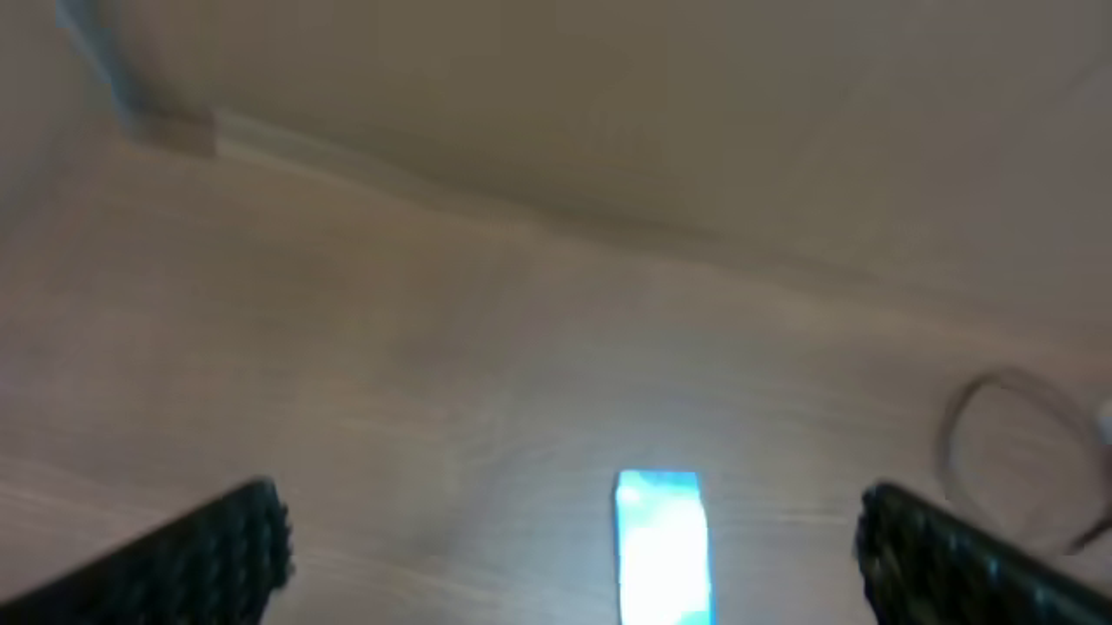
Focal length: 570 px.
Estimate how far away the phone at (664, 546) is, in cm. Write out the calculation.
Actual size ≈ 8.0 cm
Edges: (615, 548), (707, 545)
Size in the image = √((707 - 615)² + (548 - 545)²) = 92 px
Depth = focal length · actual size / size in the image = 570 · 8.0 / 92 = 49.6 cm
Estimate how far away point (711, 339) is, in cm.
59.8
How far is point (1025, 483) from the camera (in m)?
0.555
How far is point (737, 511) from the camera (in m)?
0.508
